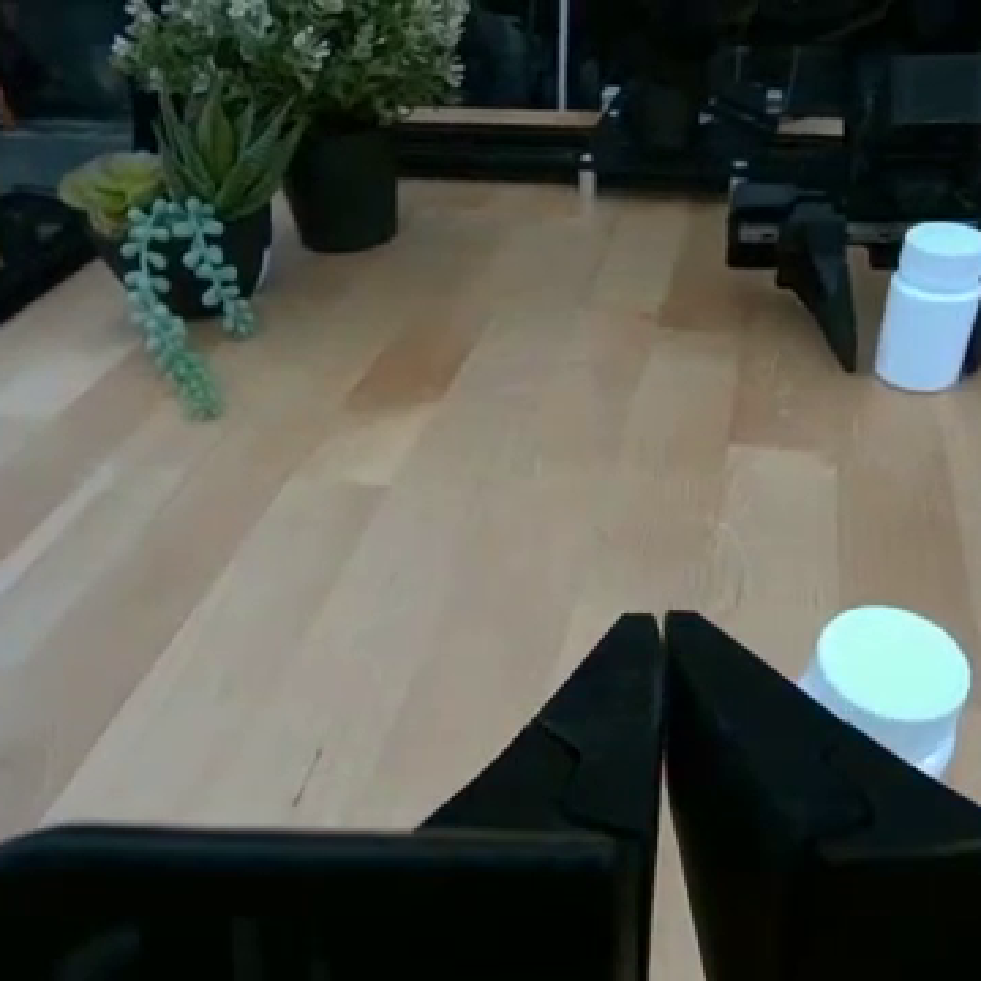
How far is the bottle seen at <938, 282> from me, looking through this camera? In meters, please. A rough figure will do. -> ~0.39 m.
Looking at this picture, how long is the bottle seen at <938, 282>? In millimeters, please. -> ~77 mm.
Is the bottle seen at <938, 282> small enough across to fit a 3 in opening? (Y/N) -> Y.
